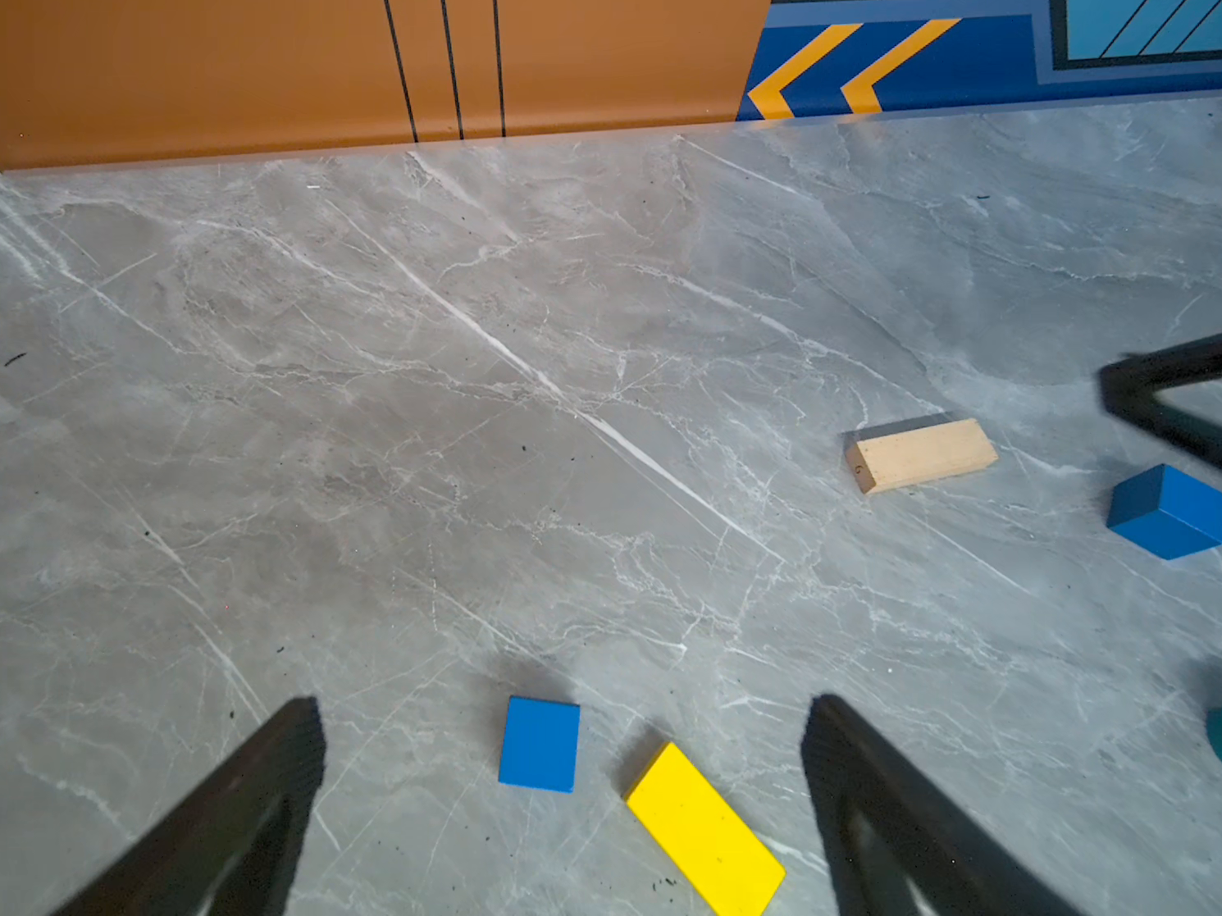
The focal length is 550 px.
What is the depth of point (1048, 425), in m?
0.331
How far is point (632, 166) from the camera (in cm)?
42.4
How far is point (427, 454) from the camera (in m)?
0.311
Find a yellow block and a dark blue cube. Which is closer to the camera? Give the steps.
Yellow block: pixel (729, 866), depth ~ 21.8 cm
Dark blue cube: pixel (1167, 511), depth ~ 27.5 cm
Comparison: 21.8 < 27.5
Answer: yellow block
